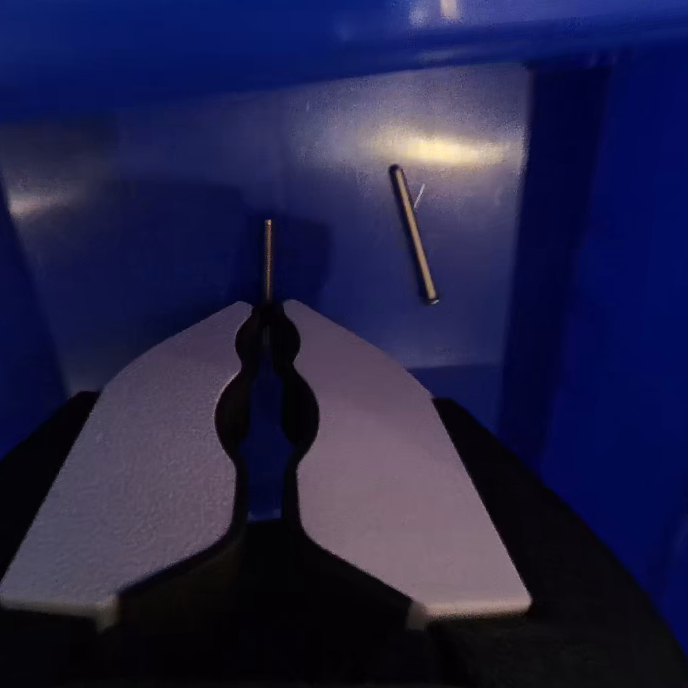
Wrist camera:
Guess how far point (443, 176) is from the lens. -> 13.6 centimeters.
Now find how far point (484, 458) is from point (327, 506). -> 2.7 centimeters.
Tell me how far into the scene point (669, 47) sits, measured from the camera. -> 11.2 centimeters.
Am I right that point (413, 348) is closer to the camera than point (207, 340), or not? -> No.
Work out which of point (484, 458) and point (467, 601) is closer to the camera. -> Point (467, 601).
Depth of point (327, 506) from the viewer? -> 7.6 centimeters.
